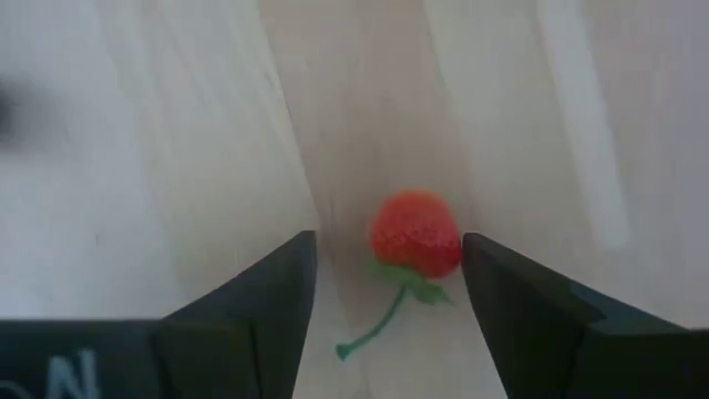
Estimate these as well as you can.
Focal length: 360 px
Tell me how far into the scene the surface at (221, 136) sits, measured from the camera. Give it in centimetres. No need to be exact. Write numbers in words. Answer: Eleven centimetres
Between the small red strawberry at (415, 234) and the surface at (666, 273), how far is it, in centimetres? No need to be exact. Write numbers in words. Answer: Nine centimetres
